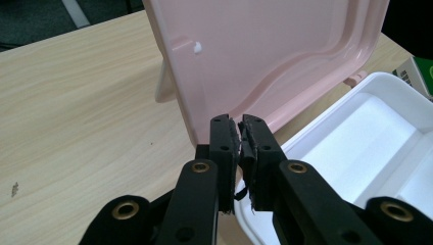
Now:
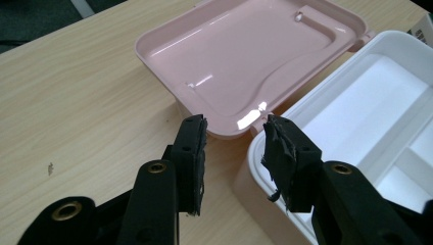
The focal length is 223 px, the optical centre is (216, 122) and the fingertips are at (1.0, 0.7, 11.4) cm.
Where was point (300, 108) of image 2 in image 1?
[296, 143]
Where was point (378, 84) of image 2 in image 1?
[369, 123]
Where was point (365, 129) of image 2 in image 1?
[356, 170]
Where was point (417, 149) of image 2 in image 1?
[406, 195]
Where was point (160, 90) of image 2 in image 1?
[148, 110]
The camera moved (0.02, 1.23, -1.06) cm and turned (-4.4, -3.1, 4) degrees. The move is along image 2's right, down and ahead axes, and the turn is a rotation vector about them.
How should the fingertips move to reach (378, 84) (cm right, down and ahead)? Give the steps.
Same point in image 1: (369, 123)
Lens distortion: small, but the parallax is too slight for a reliable depth
Estimated depth ≈ 22.1 cm
Right of the camera ≈ 16.3 cm
Down from the camera ≈ -3.9 cm
Offset = (right, down, depth) - fingertips = (16.3, -3.9, 22.1) - (1.0, 0.7, 11.4) = (15.3, -4.6, 10.7) cm
Between the fingers? no
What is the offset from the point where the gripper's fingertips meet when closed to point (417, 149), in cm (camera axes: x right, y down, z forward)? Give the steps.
Same point in image 1: (406, 195)
Lens distortion: small
Corrected for the turn = (406, 195) rotated by (4.4, 3.1, -4) degrees = (428, 165)
Parallax in y = 165 - 149 = 16 px
Pixels from centre = 165 - 122 = 43 px
Depth = (focal length × move down - pixels from centre × move ahead) / parallax = (223 × 1.23 - 43 × (-1.06)) / 16 = (274.29 - (-45.58)) / 16 = 319.87 / 16 = 20.0 cm
Right of the camera ≈ 18.2 cm
Down from the camera ≈ 2.4 cm
Offset = (right, down, depth) - fingertips = (18.2, 2.4, 20.0) - (1.0, 0.7, 11.4) = (17.2, 1.7, 8.6) cm
Between the fingers? no
